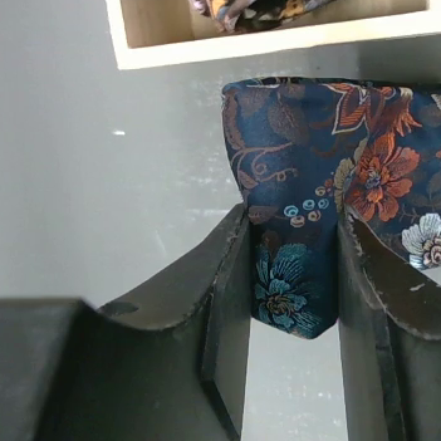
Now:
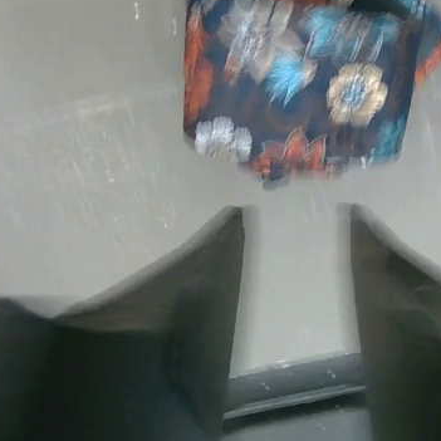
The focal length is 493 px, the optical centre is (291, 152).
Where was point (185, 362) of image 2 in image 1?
on the gripper
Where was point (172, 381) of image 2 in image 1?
on the gripper
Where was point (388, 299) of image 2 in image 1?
on the gripper
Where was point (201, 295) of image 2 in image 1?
on the gripper
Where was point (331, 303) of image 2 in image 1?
out of view
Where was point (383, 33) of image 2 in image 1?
out of view
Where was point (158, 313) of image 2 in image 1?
on the gripper
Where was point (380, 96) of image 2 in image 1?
out of view
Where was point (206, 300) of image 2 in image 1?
on the gripper
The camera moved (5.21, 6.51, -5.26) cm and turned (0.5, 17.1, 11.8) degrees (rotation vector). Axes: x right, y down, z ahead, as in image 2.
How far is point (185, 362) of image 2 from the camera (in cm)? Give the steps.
In image 1: it moves with the camera, so can't triangulate
Depth ≈ 7.5 cm
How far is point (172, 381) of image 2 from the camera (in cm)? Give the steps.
In image 1: it moves with the camera, so can't triangulate
Depth ≈ 6.7 cm
